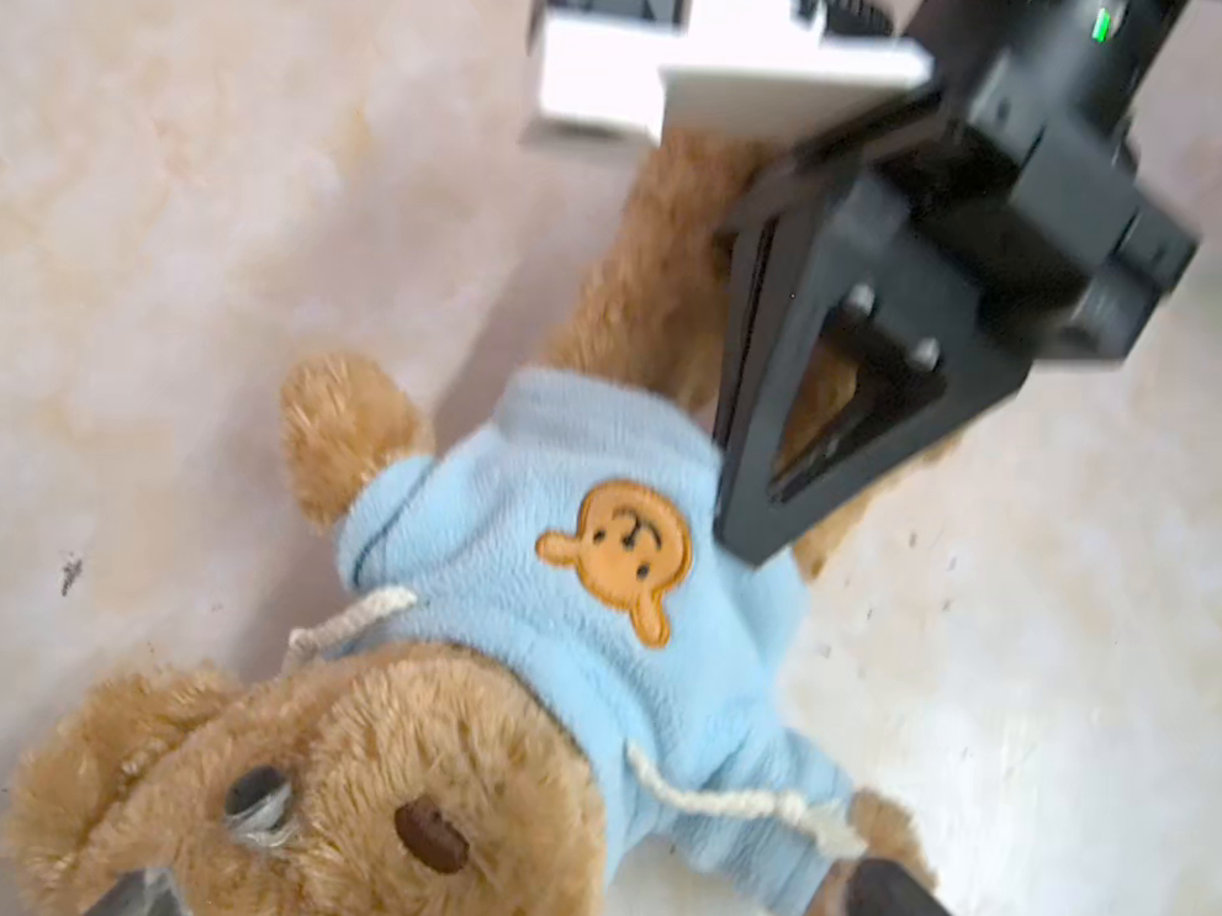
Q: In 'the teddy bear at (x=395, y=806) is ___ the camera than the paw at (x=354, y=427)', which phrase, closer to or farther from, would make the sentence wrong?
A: farther from
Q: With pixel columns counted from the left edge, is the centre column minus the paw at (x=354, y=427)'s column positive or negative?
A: positive
